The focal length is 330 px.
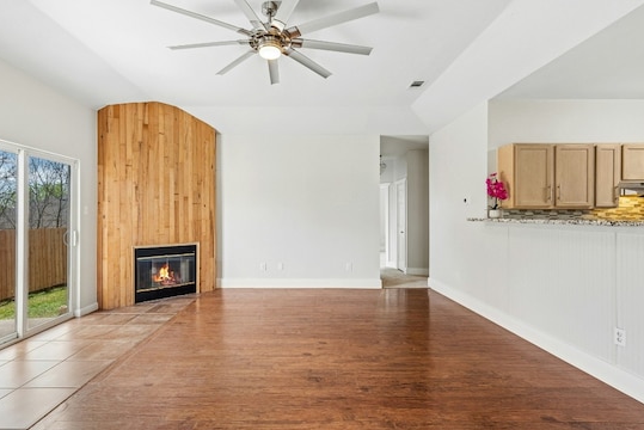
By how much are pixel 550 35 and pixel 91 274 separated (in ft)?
19.2

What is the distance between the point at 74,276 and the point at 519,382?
5.06m

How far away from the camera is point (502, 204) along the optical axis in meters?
4.05

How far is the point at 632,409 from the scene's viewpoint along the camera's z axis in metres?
2.24

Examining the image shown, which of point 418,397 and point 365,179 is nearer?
point 418,397

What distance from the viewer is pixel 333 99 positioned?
4.67 meters

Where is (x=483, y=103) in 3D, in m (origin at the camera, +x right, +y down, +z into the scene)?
(2.00, -1.40, 4.17)

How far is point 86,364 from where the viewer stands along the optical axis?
278 centimetres

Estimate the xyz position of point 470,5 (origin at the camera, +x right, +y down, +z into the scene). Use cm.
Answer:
(116, -165, 263)

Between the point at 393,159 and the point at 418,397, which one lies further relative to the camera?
the point at 393,159

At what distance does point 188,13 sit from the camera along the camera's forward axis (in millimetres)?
2157

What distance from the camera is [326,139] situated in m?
5.80

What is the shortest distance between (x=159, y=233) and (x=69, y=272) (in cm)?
122

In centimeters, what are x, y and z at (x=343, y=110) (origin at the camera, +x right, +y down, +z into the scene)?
(32, -162, 508)

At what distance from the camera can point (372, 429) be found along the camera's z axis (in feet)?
6.48

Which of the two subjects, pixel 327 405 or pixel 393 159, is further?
pixel 393 159

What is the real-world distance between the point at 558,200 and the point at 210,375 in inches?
166

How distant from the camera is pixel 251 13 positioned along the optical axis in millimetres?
2229

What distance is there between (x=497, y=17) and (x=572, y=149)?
2.10 metres

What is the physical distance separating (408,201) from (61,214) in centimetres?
615

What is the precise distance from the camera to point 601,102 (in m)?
4.16

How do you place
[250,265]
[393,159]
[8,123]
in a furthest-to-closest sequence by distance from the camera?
1. [393,159]
2. [250,265]
3. [8,123]

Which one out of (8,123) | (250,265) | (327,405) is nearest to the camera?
(327,405)
